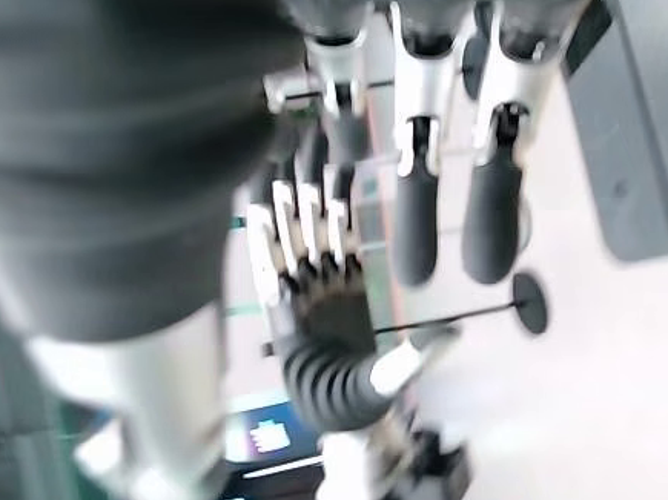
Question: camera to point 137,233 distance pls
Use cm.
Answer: The depth of point 137,233 is 7.3 cm.

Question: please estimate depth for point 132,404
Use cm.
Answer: The distance from the camera to point 132,404 is 12.3 cm.

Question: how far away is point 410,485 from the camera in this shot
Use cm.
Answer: The camera is separated from point 410,485 by 34.7 cm.

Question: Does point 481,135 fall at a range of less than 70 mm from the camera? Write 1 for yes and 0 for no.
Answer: 0

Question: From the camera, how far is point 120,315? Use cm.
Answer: Point 120,315 is at a depth of 9.4 cm.

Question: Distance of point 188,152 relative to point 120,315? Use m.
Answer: From point 120,315 to point 188,152 it is 0.044 m.

